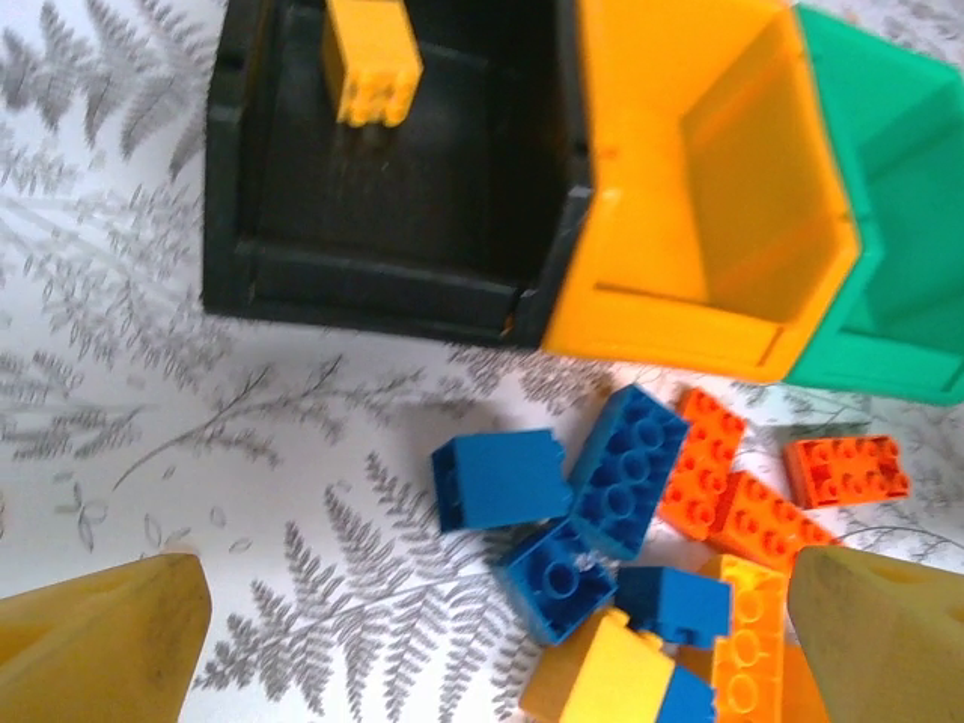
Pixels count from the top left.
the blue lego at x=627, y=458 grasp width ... 35 millimetres.
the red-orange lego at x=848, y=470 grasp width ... 31 millimetres.
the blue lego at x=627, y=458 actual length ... 67 millimetres.
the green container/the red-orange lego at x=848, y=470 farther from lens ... The green container.
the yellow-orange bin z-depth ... 302 millimetres.
